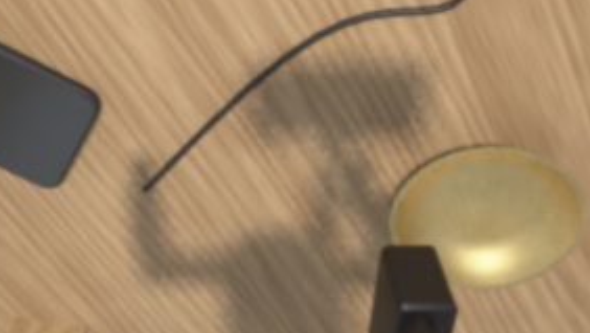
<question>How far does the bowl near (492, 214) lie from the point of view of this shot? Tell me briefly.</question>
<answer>About 40.5 cm.</answer>
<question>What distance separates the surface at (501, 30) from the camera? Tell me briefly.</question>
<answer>The surface at (501, 30) sits about 34.2 cm away.</answer>
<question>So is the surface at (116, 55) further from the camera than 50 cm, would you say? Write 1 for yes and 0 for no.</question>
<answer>0</answer>
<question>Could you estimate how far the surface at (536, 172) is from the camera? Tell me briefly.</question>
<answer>38.2 cm.</answer>
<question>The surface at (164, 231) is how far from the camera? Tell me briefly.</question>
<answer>The surface at (164, 231) sits about 43.3 cm away.</answer>
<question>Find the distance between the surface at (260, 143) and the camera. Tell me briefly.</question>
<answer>Somewhere near 38.9 cm.</answer>
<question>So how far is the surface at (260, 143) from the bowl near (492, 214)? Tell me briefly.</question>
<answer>It comes to 13.0 cm.</answer>
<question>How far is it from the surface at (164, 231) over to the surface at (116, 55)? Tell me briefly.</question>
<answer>My estimate is 11.9 cm.</answer>
